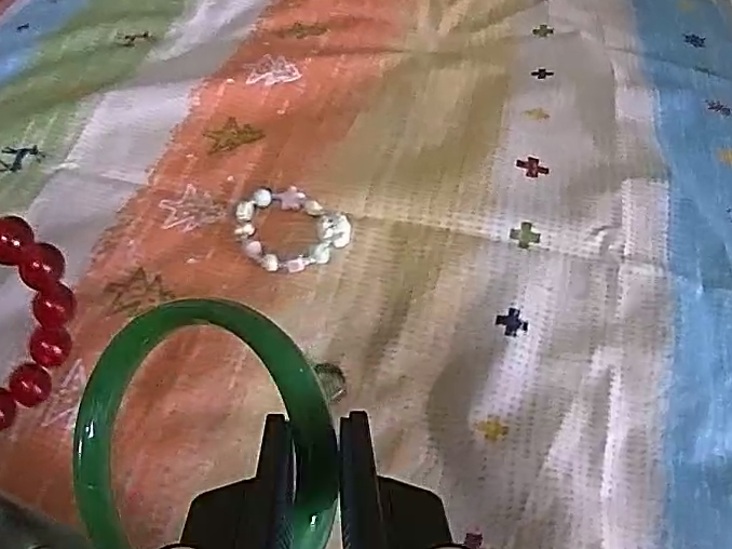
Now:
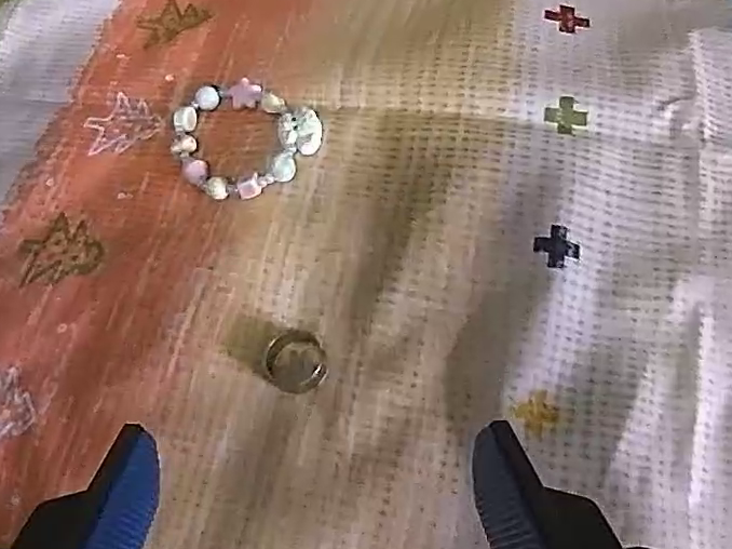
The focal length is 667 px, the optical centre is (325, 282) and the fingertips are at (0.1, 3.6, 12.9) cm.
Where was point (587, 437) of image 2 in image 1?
[528, 445]
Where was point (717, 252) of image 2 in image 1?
[626, 333]
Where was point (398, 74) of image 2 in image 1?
[407, 196]
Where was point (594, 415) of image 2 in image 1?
[533, 432]
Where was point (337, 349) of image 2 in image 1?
[354, 380]
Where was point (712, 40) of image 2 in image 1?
[639, 187]
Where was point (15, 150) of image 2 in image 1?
[97, 215]
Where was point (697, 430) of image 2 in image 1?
[607, 449]
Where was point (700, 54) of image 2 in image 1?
[628, 197]
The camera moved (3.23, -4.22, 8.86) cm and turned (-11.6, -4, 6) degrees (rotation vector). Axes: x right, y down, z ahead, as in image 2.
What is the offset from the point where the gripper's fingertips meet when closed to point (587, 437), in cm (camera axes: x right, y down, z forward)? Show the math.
Match in image 1: (528, 445)
Lens distortion: large, but it has little effect on this depth
Without the rotation = (528, 445) rotated by (11.6, 4, -6) degrees = (583, 285)
Parallax in y = 285 - 437 = -152 px
Pixels from centre = 285 - 282 = 3 px
Depth = (focal length * move down - pixels from centre * move ahead) / parallax = (667 * (-4.22) - 3 * 8.86) / (-152) = (-2814.74 - 26.58) / (-152) = -2841.32 / (-152) = 18.7 cm
Right of the camera: about 7.9 cm
Down from the camera: about 4.7 cm
From the fingertips = (right, down, depth) - fingertips = (7.9, 4.7, 18.7) - (0.1, 3.6, 12.9) = (7.8, 1.1, 5.8) cm
Would the fingertips close on that exact spot? no
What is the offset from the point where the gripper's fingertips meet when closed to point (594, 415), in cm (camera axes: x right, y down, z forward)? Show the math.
Match in image 1: (533, 432)
Lens distortion: large, but it has little effect on this depth
Without the rotation = (533, 432) rotated by (11.6, 4, -6) degrees = (588, 272)
Parallax in y = 272 - 415 = -143 px
Pixels from centre = 272 - 282 = -10 px
Depth = (focal length * move down - pixels from centre * move ahead) / parallax = (667 * (-4.22) - (-10) * 8.86) / (-143) = (-2814.74 - (-88.6)) / (-143) = -2726.14 / (-143) = 19.1 cm
Right of the camera: about 8.2 cm
Down from the camera: about 4.1 cm
From the fingertips = (right, down, depth) - fingertips = (8.2, 4.1, 19.1) - (0.1, 3.6, 12.9) = (8.1, 0.5, 6.2) cm
Would the fingertips close on that exact spot? no
